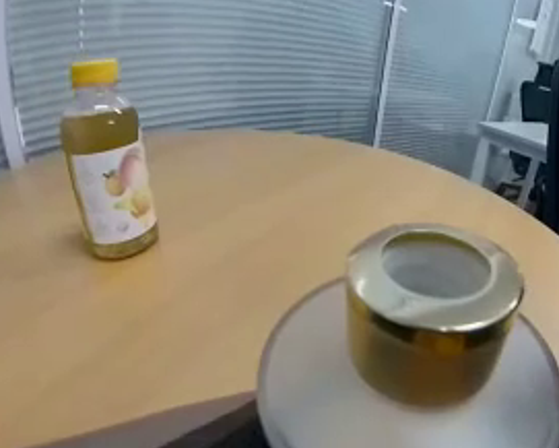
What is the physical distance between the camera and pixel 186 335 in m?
0.23

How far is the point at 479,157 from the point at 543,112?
3.409 feet

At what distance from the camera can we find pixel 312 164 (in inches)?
21.18

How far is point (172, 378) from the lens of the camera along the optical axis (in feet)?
0.63

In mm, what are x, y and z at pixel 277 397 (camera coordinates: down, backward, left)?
(36, -62, 2)

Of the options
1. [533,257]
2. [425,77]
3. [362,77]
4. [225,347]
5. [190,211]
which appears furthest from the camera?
[425,77]

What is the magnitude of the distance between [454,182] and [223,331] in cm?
44.8

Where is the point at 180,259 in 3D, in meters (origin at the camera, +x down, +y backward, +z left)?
(0.032, -0.305, 0.093)

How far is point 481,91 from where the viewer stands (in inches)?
59.05

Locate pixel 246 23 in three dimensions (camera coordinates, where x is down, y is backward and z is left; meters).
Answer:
(-0.503, -0.762, 0.112)

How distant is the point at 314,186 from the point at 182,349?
0.30m

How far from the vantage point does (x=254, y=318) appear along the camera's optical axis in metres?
0.23

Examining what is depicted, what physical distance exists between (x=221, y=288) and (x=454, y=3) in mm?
1532

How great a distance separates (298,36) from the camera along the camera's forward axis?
0.85 metres

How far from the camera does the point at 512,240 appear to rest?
0.30 metres

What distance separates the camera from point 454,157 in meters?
1.64

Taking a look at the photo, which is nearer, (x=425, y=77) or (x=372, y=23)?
(x=372, y=23)

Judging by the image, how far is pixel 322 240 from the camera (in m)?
0.32

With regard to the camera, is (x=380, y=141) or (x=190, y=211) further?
(x=380, y=141)

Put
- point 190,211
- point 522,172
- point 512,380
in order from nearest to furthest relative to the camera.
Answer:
point 512,380 < point 190,211 < point 522,172

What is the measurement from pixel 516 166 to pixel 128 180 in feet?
8.11

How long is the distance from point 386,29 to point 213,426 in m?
1.24

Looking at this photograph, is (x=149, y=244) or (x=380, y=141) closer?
(x=149, y=244)
